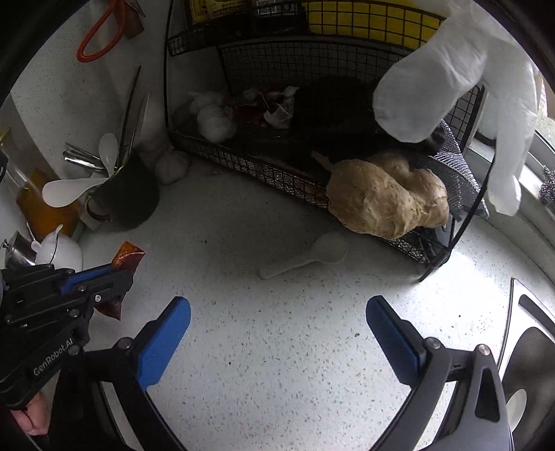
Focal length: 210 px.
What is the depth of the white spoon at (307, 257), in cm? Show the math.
Actual size ~ 8.9 cm
Opposite edges: (260, 277), (346, 242)
Size in pixels = sqrt((346 - 260)**2 + (277 - 242)**2) = 93 px
Depth = focal length * actual size / size in pixels = 210 * 8.9 / 93 = 20.1 cm
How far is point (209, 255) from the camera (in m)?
0.210
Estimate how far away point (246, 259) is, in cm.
20.3
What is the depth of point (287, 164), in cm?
20.8
